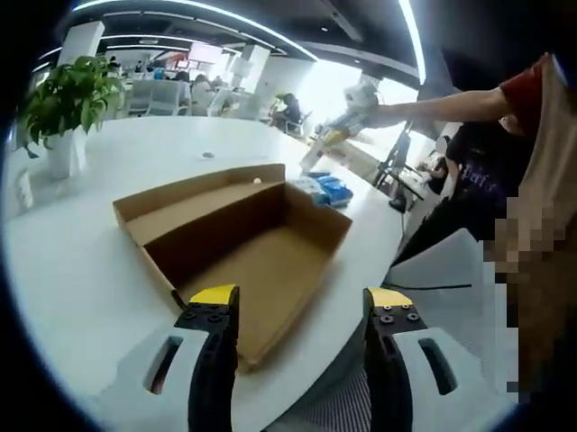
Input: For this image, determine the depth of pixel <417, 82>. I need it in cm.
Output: Roughly 303.4 centimetres from the viewpoint.
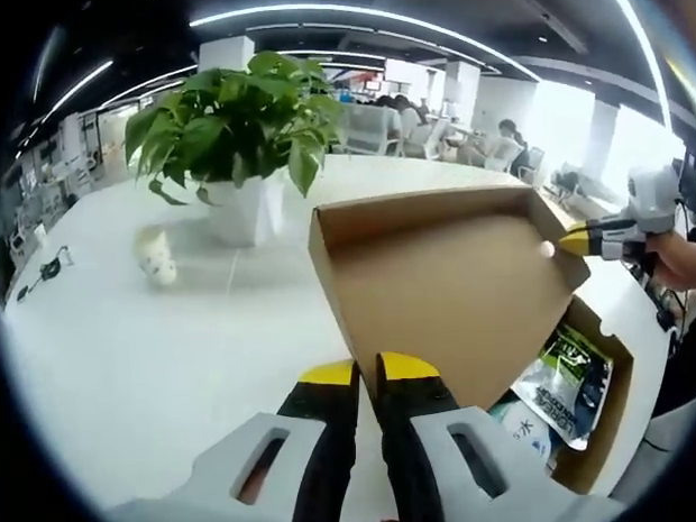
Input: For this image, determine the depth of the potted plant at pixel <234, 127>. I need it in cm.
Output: Roughly 23.3 centimetres from the viewpoint.
